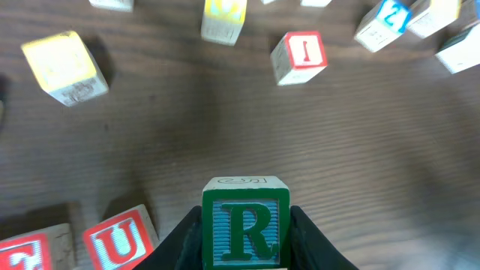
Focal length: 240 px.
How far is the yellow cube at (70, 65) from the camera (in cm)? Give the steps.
Actual size: about 3.3 cm
Edge pixels: (37, 82), (91, 55)
Size in the image = sqrt((91 - 37)^2 + (82 - 55)^2) = 60 px
Depth = focal length * actual size / size in the image = 240 * 3.3 / 60 = 13.2 cm
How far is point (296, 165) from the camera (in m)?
0.201
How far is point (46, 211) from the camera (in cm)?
15.2
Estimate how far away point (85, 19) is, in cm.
17.8
